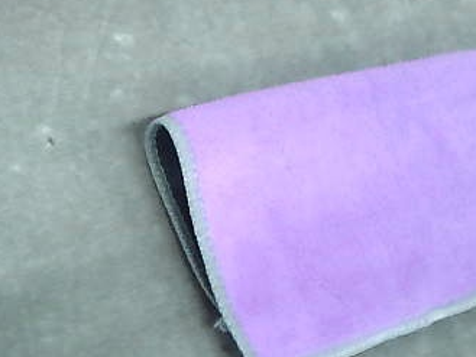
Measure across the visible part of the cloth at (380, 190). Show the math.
Real size ≈ 13.0 cm
Endpoints: (335, 77), (433, 321)
Size in the image = √((433 - 335)² + (321 - 77)²) = 263 px
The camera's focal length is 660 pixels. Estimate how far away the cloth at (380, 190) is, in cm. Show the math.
Depth = focal length × real size / size in the image = 660 × 13.0 / 263 = 32.6 cm
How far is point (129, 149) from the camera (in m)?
0.32
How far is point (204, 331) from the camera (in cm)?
29.4
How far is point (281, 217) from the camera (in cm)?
30.5
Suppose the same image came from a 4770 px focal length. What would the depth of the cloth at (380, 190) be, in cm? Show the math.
Depth = focal length × real size / size in the image = 4770 × 13.0 / 263 = 235.8 cm
